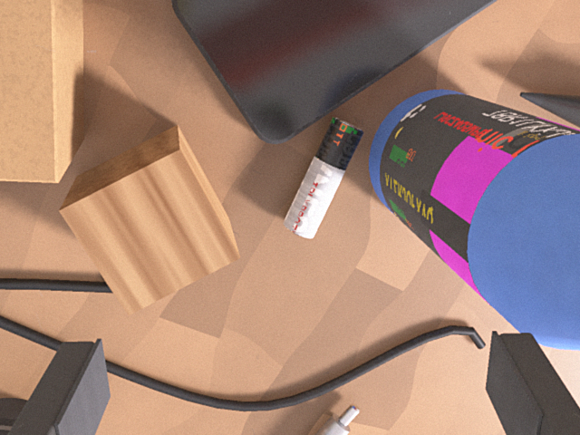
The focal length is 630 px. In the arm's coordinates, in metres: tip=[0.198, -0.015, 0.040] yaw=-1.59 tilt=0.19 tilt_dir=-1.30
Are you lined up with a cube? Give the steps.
Cube: pixel (150, 220)
Where the gripper would land: (235, 192)
Error right in the picture ≈ -0.033 m
Error up in the picture ≈ 0.005 m, after correcting for the viewing angle (in raw pixels, the point is below the landing spot)
Picture right, in the arm's axes = (cos(yaw), sin(yaw)) = (cos(-1.59), sin(-1.59)) = (-0.019, -1.000)
Picture up, in the arm's axes = (-sin(yaw), cos(yaw)) = (1.000, -0.019)
Move = error right × picture right + error up × picture up = -0.033 × (-0.019, -1.000) + 0.005 × (1.000, -0.019) = (0.006, 0.033) m
Target = tip + move = (0.198, -0.015) + (0.006, 0.033) = (0.204, 0.018) m
Length of the move = √(0.006² + 0.033²) = 0.034 m
Lined up (within 0.02 m)? 0.034 ≥ 0.02, so no
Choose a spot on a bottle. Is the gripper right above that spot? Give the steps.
Bottle: pixel (539, 220)
Where the gripper would land: (235, 192)
Error right in the picture ≈ 0.067 m
Error up in the picture ≈ 0.023 m, after correcting for the viewing angle (in raw pixels, the point is below the landing spot)
Picture right, in the arm's axes = (cos(yaw), sin(yaw)) = (cos(-1.59), sin(-1.59)) = (-0.019, -1.000)
Picture up, in the arm's axes = (-sin(yaw), cos(yaw)) = (1.000, -0.019)
Move = error right × picture right + error up × picture up = 0.067 × (-0.019, -1.000) + 0.023 × (1.000, -0.019) = (0.022, -0.067) m
Target = tip + move = (0.198, -0.015) + (0.022, -0.067) = (0.220, -0.082) m
Length of the move = √(0.022² + (-0.067)²) = 0.071 m
Lined up (within 0.02 m)? 0.071 ≥ 0.02, so no
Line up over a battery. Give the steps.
Battery: pixel (323, 178)
Where the gripper would land: (235, 192)
Error right in the picture ≈ 0.035 m
Error up in the picture ≈ 0.008 m
Picture right, in the arm's axes = (cos(yaw), sin(yaw)) = (cos(-1.59), sin(-1.59)) = (-0.019, -1.000)
Picture up, in the arm's axes = (-sin(yaw), cos(yaw)) = (1.000, -0.019)
Move = error right × picture right + error up × picture up = 0.035 × (-0.019, -1.000) + 0.008 × (1.000, -0.019) = (0.007, -0.035) m
Target = tip + move = (0.198, -0.015) + (0.007, -0.035) = (0.205, -0.050) m
Length of the move = √(0.007² + (-0.035)²) = 0.036 m
Lined up already (within 0.02 m)? 0.036 ≥ 0.02, so no
